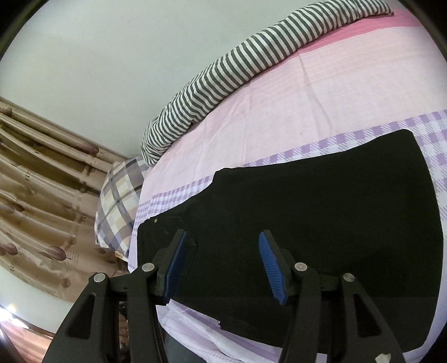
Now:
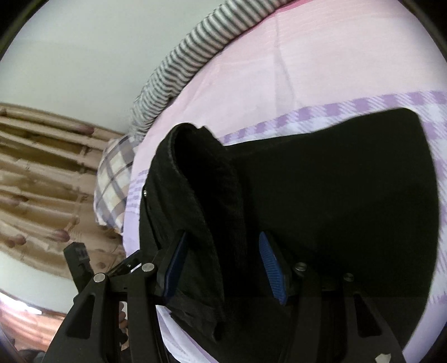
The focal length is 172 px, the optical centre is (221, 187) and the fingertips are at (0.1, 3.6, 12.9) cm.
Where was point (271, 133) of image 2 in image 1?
[299, 157]
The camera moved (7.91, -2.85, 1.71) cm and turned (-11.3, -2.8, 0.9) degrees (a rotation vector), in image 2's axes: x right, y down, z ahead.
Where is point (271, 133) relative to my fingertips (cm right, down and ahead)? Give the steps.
In image 1: (299, 157)
Lens distortion: too large to triangulate
Estimated depth ≈ 15.0 cm
Right of the camera ≈ 4.7 cm
Down from the camera ≈ -5.0 cm
From the fingertips = (right, down, depth) - fingertips = (4.7, -5.0, 15.0) - (0.1, 3.6, 12.9) = (4.6, -8.6, 2.1) cm
Would the fingertips close on that exact spot? no
